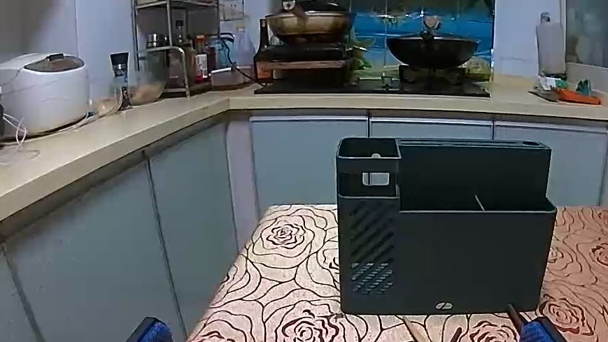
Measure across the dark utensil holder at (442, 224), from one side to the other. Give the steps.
True span ~ 17.0 cm
Edges: (446, 140), (446, 312)
Apparent span = 312 - 140 = 172 px
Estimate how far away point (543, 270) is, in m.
0.397
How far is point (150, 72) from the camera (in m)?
1.388
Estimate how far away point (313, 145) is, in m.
1.289
